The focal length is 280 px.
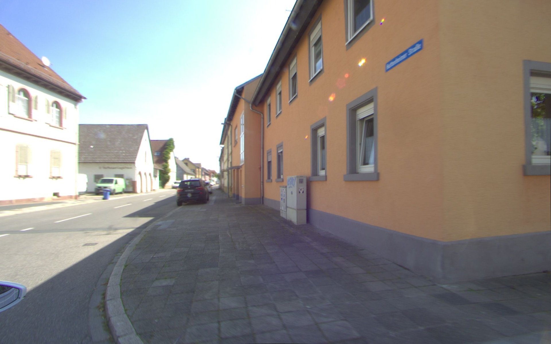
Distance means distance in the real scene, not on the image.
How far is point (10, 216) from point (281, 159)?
12.6m

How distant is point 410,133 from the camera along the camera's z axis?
4341mm

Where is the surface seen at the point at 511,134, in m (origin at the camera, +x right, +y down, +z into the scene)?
(3.42, -0.59, 4.08)

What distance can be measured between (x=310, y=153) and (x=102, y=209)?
1330 centimetres

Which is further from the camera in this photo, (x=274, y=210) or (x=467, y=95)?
(x=274, y=210)

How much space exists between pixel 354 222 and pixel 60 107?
82.9ft

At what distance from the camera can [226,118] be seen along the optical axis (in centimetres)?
2453

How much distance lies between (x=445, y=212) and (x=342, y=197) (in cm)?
286

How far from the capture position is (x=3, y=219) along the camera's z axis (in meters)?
11.8

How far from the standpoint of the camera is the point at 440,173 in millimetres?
3807

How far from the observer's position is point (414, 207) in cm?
425

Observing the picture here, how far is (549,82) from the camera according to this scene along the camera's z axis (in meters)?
4.49

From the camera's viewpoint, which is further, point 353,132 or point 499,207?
point 353,132

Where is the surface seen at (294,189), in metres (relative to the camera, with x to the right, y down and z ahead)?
(0.58, 0.38, 8.73)

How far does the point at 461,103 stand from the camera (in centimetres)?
385

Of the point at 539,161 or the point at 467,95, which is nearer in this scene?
the point at 467,95

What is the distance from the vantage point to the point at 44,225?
10135 millimetres

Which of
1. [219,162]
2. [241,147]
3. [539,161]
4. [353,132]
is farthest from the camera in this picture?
[219,162]

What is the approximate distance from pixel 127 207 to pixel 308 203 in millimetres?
12600

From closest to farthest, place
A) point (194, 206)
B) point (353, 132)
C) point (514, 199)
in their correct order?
point (514, 199) < point (353, 132) < point (194, 206)

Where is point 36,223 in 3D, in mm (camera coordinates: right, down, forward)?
(-8899, 1665, 10459)

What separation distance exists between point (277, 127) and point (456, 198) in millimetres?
9670

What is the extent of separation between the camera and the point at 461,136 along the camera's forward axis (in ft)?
12.6
